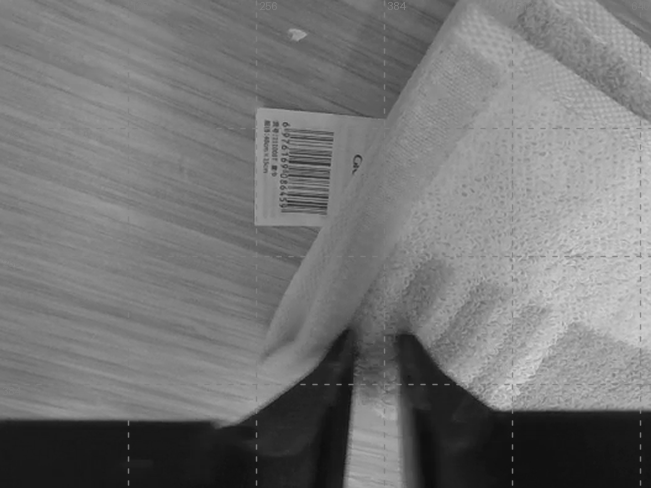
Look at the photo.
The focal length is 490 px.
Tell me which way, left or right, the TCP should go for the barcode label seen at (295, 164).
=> Left
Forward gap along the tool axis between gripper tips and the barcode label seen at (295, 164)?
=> Roughly 2.2 cm
